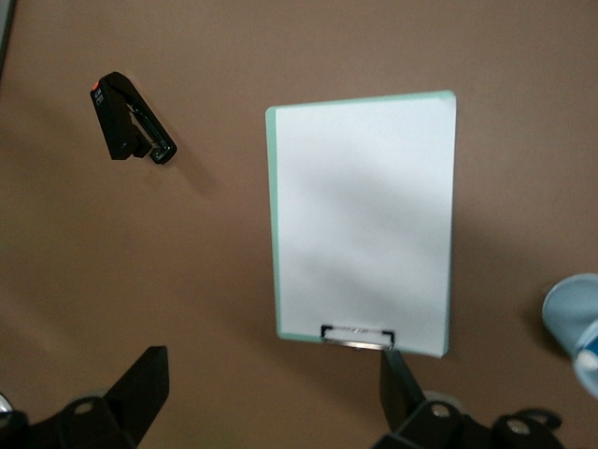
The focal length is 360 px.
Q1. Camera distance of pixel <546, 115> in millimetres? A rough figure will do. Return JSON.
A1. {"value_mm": 369}

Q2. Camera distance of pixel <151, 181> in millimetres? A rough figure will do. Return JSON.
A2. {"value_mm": 527}

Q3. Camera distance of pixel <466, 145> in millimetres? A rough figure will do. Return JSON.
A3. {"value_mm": 395}

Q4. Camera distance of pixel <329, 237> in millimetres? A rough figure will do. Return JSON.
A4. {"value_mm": 457}

